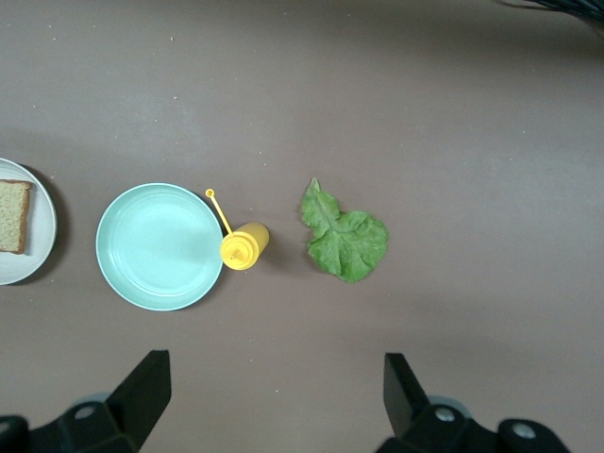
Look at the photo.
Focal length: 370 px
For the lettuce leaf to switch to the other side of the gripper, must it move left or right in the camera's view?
Left.
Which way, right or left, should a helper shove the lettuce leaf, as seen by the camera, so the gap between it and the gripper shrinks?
Left.
